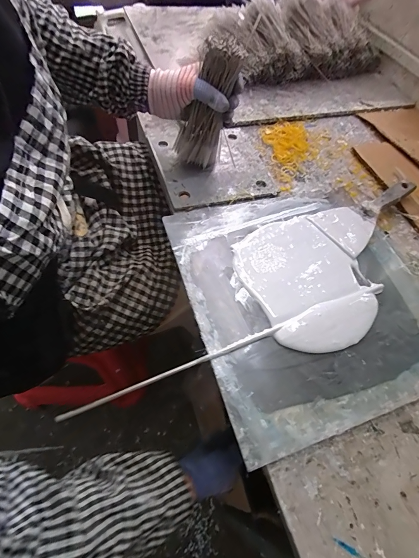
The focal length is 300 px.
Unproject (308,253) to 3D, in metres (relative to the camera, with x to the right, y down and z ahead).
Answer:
(0.151, -0.039, 0.463)

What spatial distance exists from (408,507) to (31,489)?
382 millimetres

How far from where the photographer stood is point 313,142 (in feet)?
2.049

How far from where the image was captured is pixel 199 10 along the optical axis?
858mm

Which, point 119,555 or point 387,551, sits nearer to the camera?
point 387,551

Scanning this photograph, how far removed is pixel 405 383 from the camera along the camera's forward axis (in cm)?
37.4

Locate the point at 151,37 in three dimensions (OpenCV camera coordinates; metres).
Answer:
(-0.143, -0.596, 0.749)

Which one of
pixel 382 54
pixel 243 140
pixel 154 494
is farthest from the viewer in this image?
pixel 382 54

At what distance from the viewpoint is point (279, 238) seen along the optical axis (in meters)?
0.473

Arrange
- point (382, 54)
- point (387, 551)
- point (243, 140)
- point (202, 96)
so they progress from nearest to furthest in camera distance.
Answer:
point (387, 551), point (202, 96), point (243, 140), point (382, 54)

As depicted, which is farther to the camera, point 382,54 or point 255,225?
point 382,54

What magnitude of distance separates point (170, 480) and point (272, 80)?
0.790 m

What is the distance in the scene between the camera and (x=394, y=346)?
0.399 metres

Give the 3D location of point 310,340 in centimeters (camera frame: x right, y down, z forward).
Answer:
(12.8, 7.8, 38.4)

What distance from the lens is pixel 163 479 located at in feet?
1.316

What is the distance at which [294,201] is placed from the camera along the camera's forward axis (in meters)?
0.522

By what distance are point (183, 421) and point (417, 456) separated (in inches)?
27.94

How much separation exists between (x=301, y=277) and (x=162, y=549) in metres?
0.815

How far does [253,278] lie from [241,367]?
0.127 metres

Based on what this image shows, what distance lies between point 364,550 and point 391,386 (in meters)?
0.169

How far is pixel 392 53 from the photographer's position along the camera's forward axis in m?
0.727

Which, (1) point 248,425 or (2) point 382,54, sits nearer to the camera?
(1) point 248,425

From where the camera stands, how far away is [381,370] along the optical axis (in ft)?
1.254
